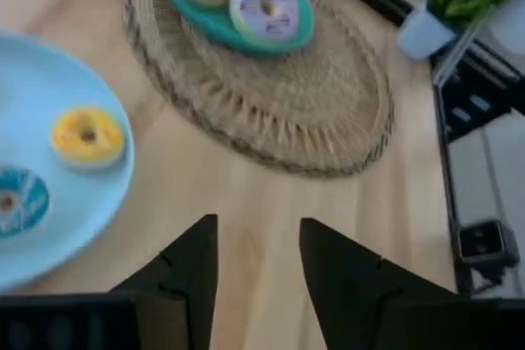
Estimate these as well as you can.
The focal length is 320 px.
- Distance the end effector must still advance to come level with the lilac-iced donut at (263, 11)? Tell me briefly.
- Around 31 centimetres forward.
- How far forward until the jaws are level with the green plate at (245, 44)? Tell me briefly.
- Close to 30 centimetres.
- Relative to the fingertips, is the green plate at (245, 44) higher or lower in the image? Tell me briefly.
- In the image, the green plate at (245, 44) appears higher than the fingertips.
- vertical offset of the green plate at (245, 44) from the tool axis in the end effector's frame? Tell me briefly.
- Move the gripper 7 centimetres up.
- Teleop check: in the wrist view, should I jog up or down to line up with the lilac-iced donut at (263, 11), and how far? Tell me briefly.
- 11 centimetres up in the tool frame.
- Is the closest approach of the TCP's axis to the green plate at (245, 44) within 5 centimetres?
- No.
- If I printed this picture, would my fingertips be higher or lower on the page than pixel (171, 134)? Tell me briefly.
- In the picture, the fingertips appear lower than pixel (171, 134).
